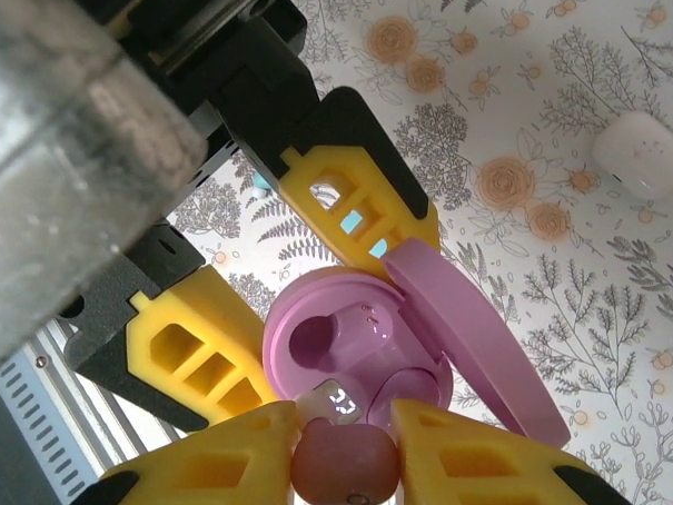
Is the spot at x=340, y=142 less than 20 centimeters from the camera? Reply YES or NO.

YES.

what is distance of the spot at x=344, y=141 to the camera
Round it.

About 10 centimeters.

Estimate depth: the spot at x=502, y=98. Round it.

About 33 centimeters.

